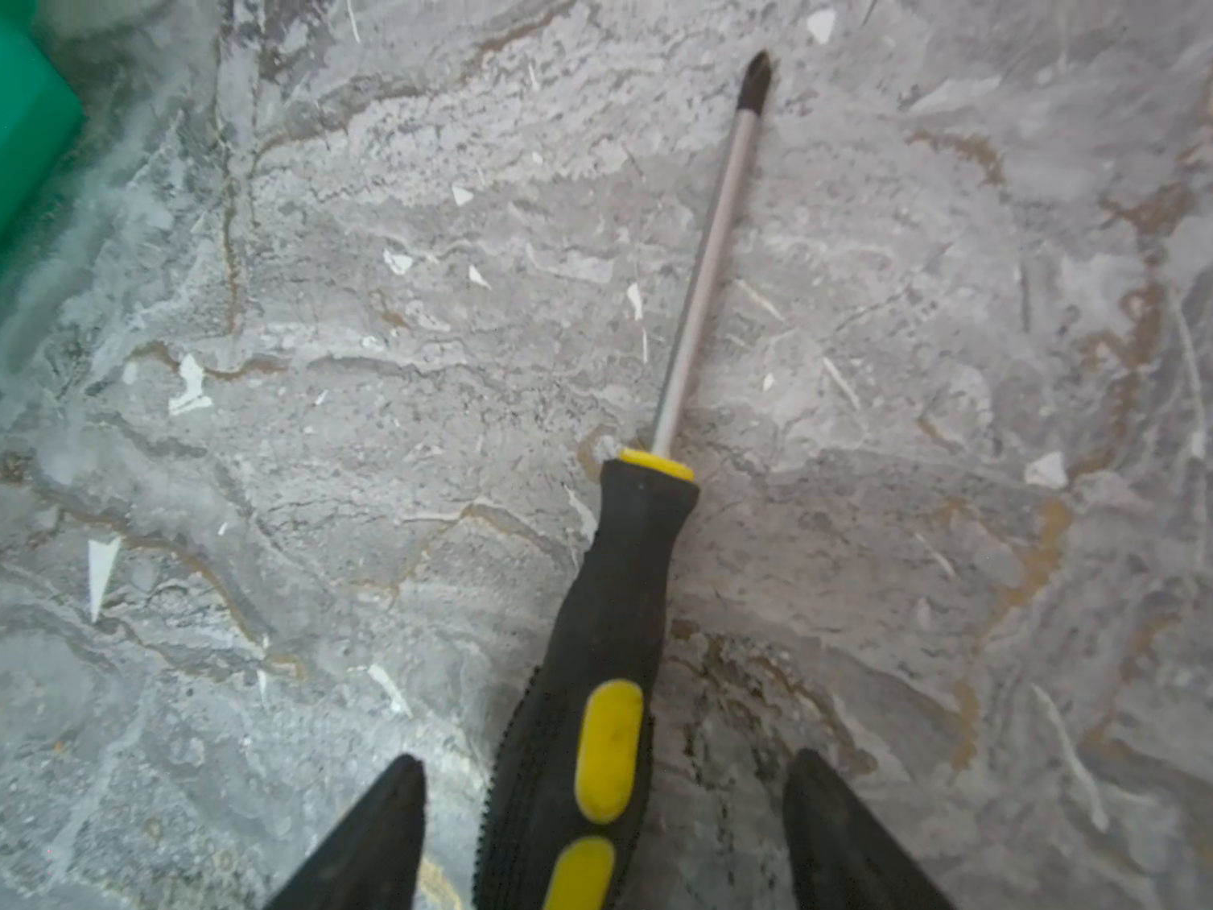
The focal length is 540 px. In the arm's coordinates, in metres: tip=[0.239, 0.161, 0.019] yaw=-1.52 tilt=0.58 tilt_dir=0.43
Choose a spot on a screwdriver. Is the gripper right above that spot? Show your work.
Screwdriver: at (572, 763)
Spot straight below the gripper: (618, 786)
Gap right in the picture ≈ -0.006 m
Gap up in the picture ≈ 0.008 m
Picture right, in the arm's axes = (cos(yaw), sin(yaw)) = (cos(-1.52), sin(-1.52)) = (0.051, -0.999)
Picture up, in the arm's axes = (-sin(yaw), cos(yaw)) = (0.999, 0.051)
Move = gap right × picture right + gap up × picture up = -0.006 × (0.051, -0.999) + 0.008 × (0.999, 0.051) = (0.008, 0.006) m
Goal = tip + move = (0.239, 0.161) + (0.008, 0.006) = (0.247, 0.167) m
Length of the move = √(0.008² + 0.006²) = 0.010 m
Lined up (within 0.02 m)? 0.010 < 0.02, so yes
